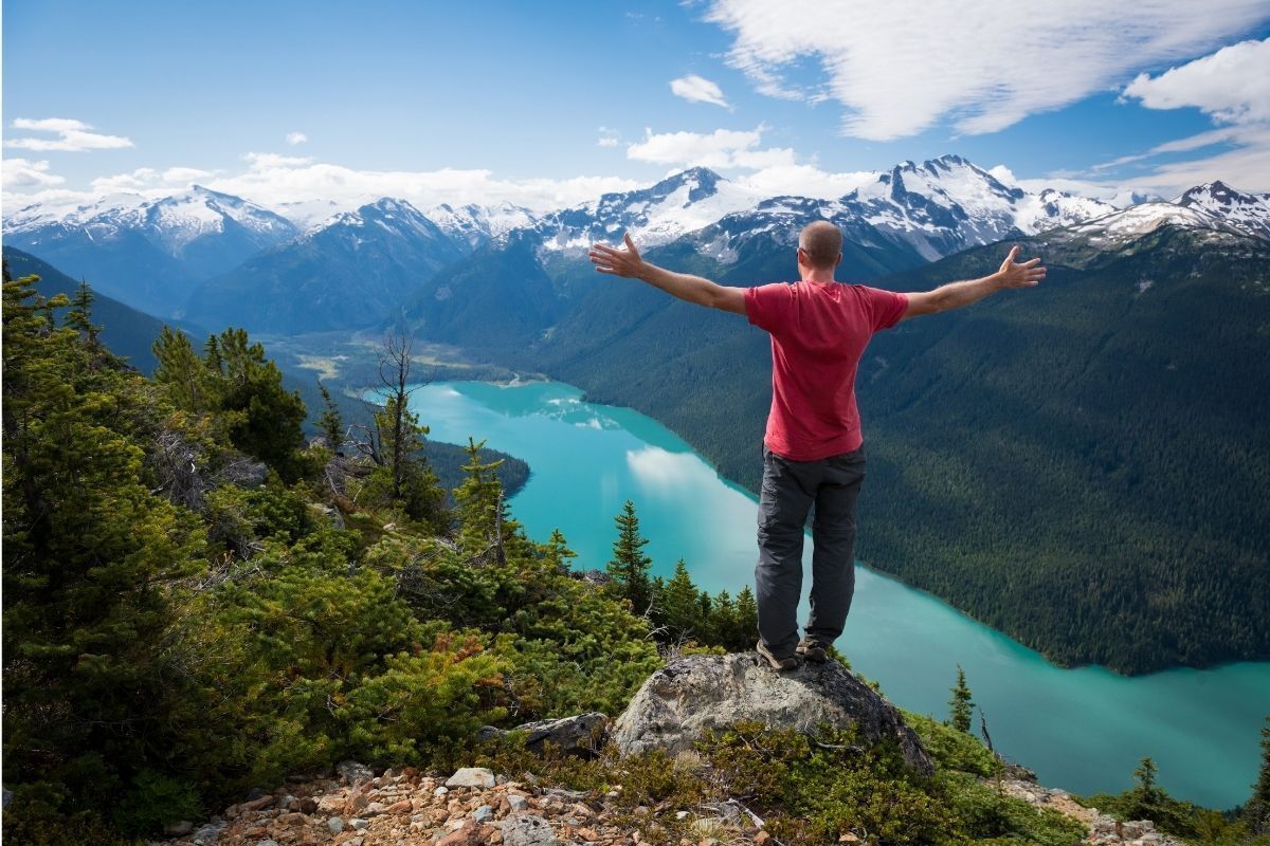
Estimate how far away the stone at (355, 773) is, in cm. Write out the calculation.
Edge pixels: (337, 772), (373, 771)
Physical span ~ 32.3 cm
Span in the image = sqrt((373 - 337)**2 + (772 - 771)**2) = 36 px
Focal length ~ 670 px
Depth = focal length * physical span / span in the image = 670 * 32.3 / 36 = 601.1 cm
